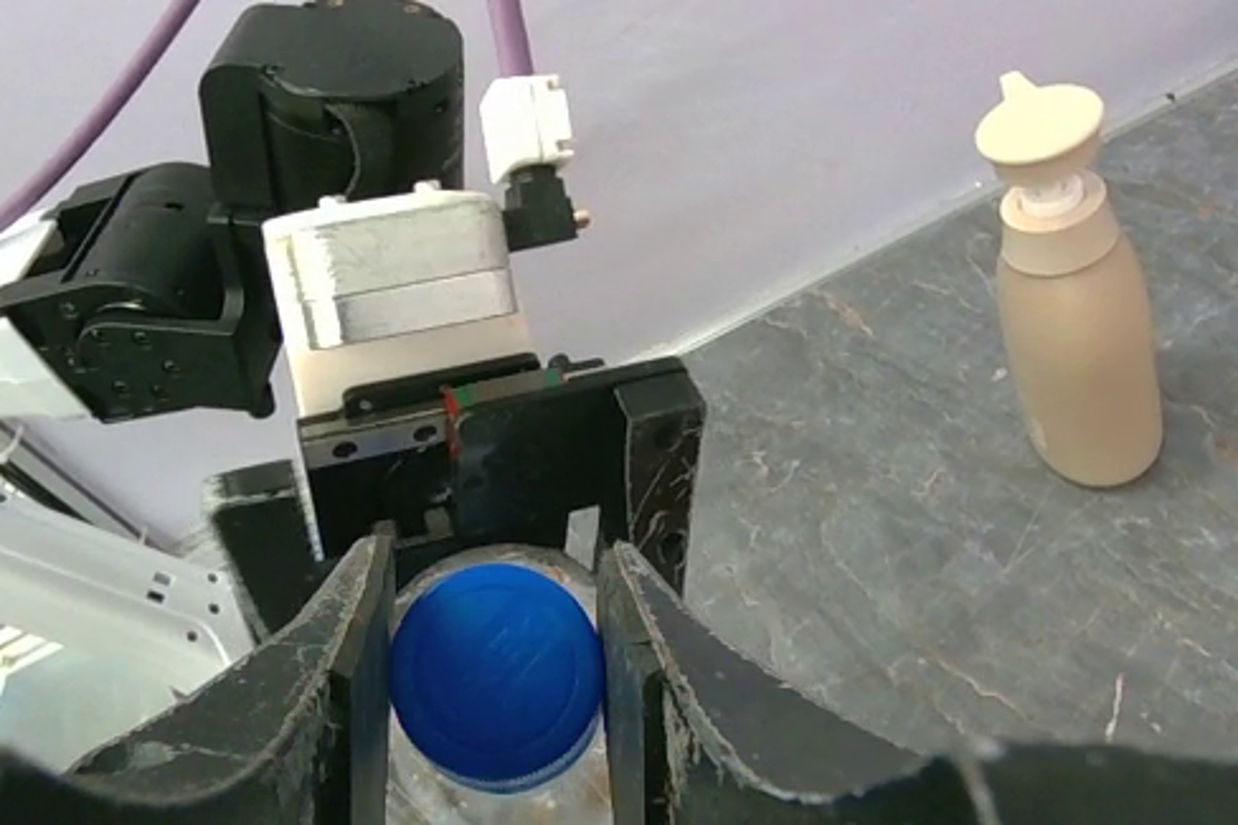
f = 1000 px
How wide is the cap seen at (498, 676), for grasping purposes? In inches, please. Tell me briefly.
roughly 1.2 in
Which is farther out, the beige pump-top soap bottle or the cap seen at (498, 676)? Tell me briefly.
It's the beige pump-top soap bottle.
